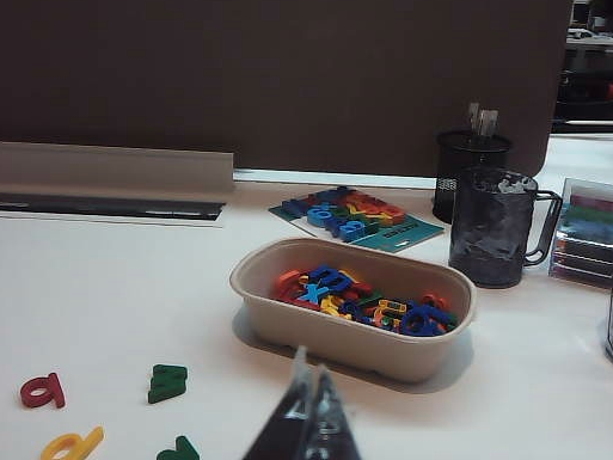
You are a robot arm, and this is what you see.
The lateral move that lines the hand up with the dark mug @ (494, 227) is 12.2 cm right.
The fingertips would draw even with the dark mug @ (494, 227) after a forward move of 33.7 cm.
The straight-line distance between the gripper tips and the tray @ (333, 335) is 29.4 cm.
